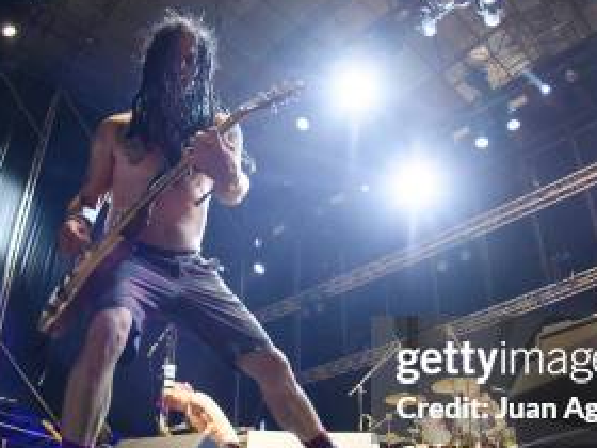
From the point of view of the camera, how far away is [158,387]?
6095mm

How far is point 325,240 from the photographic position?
13.2 metres

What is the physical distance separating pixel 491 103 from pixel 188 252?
9.18m

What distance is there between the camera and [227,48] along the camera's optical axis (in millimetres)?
11164

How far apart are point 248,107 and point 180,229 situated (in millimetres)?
715

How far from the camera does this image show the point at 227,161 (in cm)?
293

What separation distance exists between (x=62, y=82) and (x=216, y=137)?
9.79 meters

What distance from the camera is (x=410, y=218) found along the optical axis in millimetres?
11982

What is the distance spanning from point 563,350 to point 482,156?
9.19m

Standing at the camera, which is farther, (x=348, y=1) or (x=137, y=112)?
(x=348, y=1)

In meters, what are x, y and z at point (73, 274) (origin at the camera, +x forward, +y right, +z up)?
(2.81, -0.96, -0.21)

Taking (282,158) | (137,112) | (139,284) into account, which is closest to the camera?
(139,284)

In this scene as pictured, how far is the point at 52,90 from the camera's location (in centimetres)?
1164

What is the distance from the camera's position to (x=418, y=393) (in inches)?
249

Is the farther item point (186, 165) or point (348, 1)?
point (348, 1)

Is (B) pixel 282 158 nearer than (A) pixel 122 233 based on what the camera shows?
No

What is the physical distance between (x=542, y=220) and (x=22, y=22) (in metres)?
8.46

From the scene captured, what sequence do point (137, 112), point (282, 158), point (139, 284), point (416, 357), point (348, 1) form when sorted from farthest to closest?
point (282, 158)
point (348, 1)
point (416, 357)
point (137, 112)
point (139, 284)

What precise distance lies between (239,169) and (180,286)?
631mm

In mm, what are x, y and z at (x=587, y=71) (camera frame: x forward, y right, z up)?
(10462, 4294, 2278)

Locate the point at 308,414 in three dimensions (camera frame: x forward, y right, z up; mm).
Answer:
(2657, 34, -751)

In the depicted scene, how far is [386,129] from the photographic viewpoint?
12161mm

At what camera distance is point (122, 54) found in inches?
445
